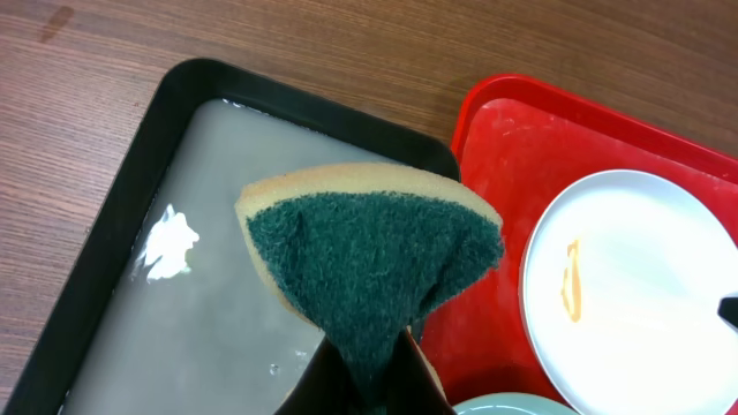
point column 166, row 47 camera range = 26.3 centimetres
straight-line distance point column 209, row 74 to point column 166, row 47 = 6.3 centimetres
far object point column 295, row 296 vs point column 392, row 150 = Point column 392, row 150
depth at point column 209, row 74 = 23.0 centimetres
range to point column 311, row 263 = 7.5 centimetres
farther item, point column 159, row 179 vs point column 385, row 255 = Point column 159, row 179
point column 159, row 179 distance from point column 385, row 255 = 21.3 centimetres
